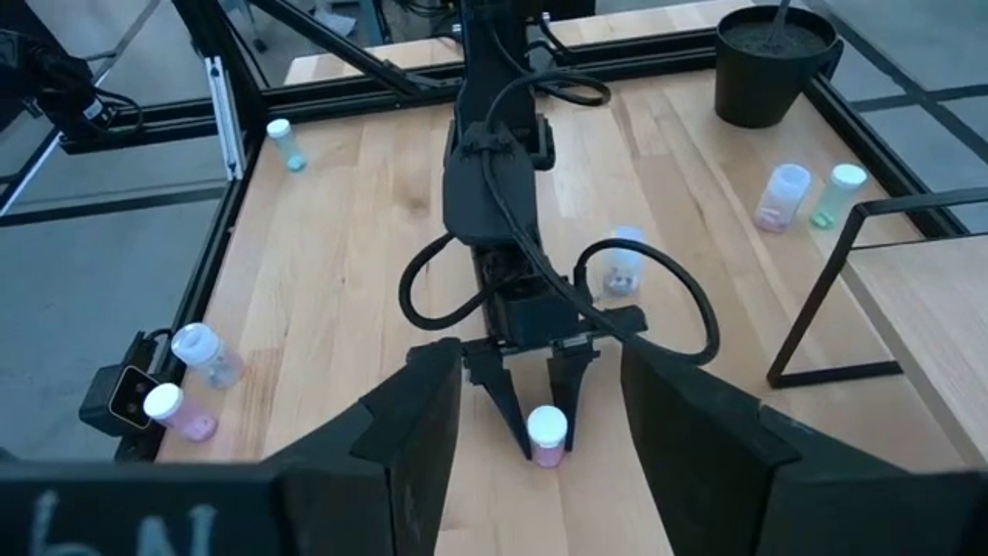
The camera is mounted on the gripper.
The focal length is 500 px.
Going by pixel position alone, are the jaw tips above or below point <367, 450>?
above

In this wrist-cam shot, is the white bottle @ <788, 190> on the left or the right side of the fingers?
right

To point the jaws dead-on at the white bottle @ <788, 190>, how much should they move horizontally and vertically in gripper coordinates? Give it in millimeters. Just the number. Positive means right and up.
[261, -33]

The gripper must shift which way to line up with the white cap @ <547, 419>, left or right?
right

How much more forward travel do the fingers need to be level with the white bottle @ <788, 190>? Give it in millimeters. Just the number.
360

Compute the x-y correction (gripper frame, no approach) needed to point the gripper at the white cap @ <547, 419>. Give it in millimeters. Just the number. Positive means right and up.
[26, -161]

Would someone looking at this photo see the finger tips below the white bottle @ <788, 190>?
yes

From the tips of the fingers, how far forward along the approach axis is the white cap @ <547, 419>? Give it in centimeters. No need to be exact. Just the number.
19

